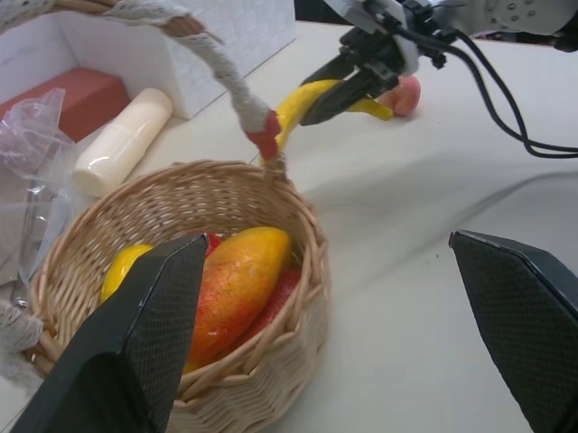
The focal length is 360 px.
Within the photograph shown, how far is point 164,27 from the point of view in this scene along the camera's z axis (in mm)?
157

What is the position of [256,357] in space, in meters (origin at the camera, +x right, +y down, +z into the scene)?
(-0.014, 0.069, 0.178)

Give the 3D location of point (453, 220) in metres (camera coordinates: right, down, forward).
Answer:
(0.169, 0.002, 0.356)

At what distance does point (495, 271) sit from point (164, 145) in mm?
521

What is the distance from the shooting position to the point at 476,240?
90mm

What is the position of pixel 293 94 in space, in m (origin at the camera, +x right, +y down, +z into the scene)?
(0.007, -0.107, 0.307)

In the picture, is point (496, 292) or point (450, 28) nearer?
point (496, 292)

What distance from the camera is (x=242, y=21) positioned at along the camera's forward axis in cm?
58.7

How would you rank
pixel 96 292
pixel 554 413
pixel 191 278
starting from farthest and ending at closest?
pixel 96 292, pixel 191 278, pixel 554 413

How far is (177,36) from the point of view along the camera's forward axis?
16.1 centimetres

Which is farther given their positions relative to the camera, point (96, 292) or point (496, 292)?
point (96, 292)

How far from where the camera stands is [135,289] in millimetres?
67

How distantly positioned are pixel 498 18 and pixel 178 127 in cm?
44.1

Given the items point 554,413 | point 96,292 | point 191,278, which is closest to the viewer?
point 554,413

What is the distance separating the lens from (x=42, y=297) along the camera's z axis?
8.70 inches

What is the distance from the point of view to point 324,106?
0.307 m

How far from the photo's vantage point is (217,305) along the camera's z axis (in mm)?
223

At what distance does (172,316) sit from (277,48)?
710 millimetres

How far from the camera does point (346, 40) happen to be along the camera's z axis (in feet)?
0.972

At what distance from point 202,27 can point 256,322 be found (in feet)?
0.562

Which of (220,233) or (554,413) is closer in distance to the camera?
(554,413)

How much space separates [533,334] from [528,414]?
0.054 feet

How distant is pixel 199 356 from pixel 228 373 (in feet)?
0.133
